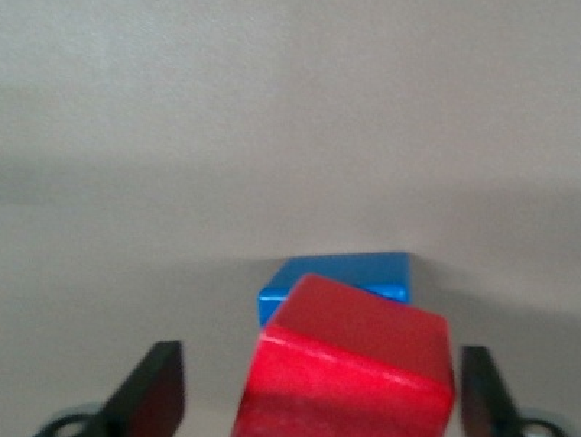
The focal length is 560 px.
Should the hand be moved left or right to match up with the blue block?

Right.

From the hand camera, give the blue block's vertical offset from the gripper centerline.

1.5 centimetres up.

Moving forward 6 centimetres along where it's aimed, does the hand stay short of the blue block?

Nope.

